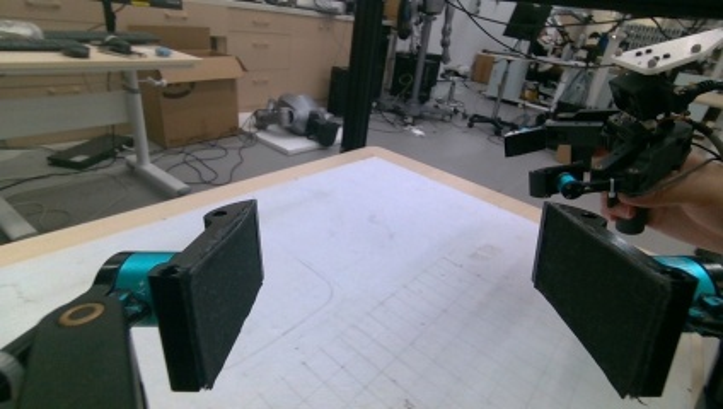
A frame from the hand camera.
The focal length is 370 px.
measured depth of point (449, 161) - 9.1 ft.
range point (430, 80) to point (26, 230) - 12.0 ft.
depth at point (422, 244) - 1.5 ft.
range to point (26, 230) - 4.3 ft.
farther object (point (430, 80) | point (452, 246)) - Point (430, 80).
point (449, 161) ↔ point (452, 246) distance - 7.9 ft.
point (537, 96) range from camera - 14.6 ft.
